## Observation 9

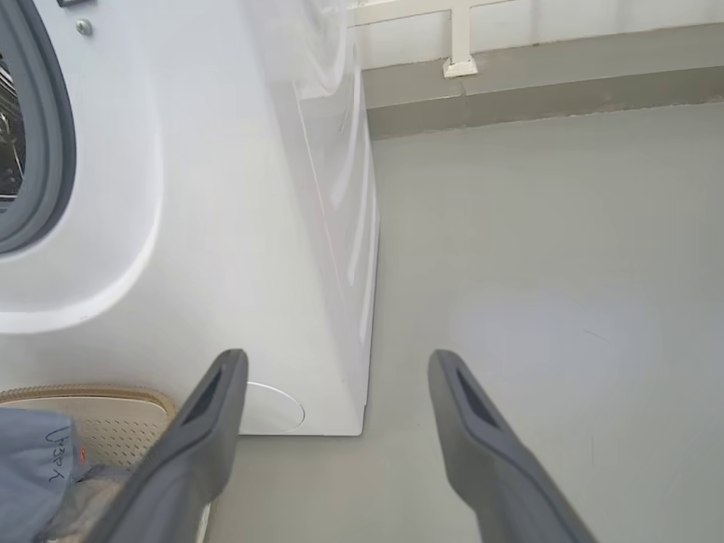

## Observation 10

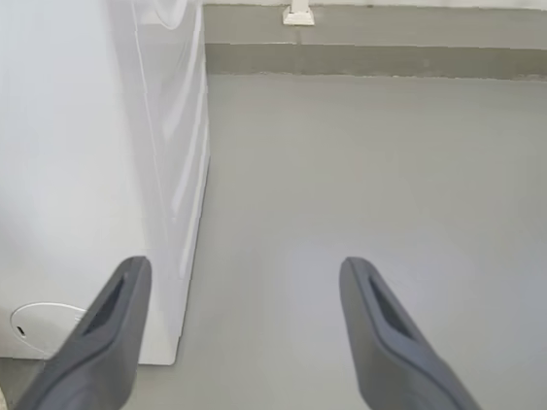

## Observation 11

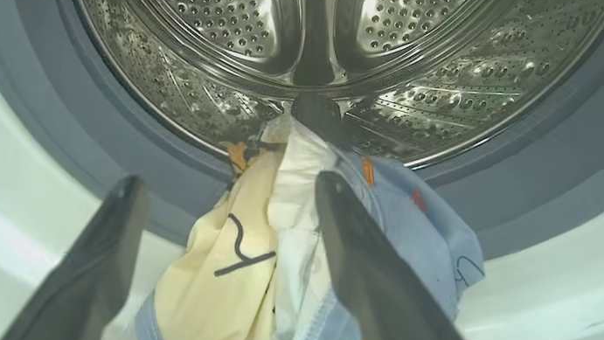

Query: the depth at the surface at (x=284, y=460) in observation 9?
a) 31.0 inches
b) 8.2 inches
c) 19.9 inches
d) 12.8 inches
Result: c
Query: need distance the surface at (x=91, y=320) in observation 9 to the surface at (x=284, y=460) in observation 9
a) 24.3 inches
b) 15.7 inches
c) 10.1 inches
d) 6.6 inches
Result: c
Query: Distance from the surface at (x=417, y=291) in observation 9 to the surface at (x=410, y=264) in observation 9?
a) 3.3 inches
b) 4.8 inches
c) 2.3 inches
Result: c
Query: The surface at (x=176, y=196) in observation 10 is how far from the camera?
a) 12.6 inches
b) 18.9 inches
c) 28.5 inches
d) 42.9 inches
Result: b
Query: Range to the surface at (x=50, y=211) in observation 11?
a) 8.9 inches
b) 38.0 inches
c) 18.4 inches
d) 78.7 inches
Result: a
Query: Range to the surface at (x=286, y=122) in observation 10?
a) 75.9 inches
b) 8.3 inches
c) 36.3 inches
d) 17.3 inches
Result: c
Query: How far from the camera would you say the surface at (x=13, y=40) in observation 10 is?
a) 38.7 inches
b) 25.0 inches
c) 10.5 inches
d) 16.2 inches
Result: c
